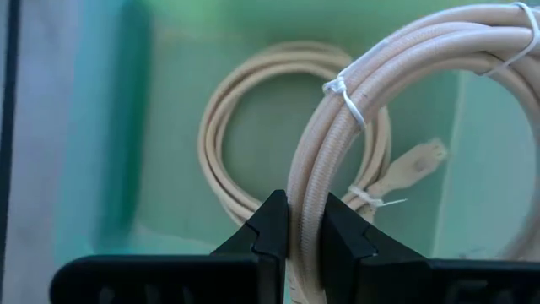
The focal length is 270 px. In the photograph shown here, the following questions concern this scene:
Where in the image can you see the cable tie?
[342, 89]

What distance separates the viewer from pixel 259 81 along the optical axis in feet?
0.68

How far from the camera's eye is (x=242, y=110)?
0.22m

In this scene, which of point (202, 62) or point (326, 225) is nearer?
point (326, 225)

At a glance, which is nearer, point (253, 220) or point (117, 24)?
point (253, 220)

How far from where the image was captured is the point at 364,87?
0.280 feet

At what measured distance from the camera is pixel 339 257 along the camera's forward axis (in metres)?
0.07

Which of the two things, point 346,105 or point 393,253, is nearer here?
point 393,253

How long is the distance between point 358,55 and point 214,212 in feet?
0.54

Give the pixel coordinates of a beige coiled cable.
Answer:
[342,125]

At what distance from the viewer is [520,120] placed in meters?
0.19

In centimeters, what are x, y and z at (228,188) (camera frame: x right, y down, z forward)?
(-3.4, 2.6, 20.9)

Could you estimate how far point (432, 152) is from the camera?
19.0 centimetres

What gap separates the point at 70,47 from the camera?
0.24 m

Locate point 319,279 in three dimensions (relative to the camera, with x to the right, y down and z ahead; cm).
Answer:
(1.5, 4.1, 8.9)

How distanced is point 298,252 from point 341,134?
4.1cm

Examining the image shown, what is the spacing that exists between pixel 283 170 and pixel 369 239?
0.479ft

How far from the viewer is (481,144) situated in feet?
0.62

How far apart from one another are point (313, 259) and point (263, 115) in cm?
14.3
